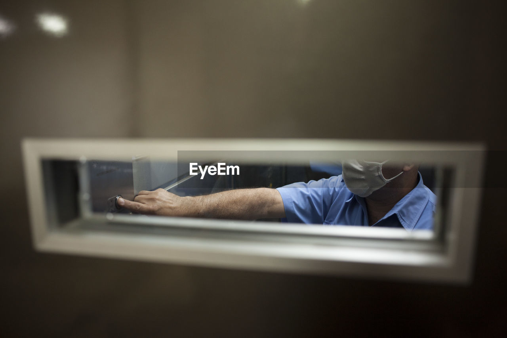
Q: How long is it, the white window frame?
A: 452 mm
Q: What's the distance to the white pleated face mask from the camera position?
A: 732 mm
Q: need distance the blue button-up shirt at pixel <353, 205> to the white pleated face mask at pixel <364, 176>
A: 159 mm
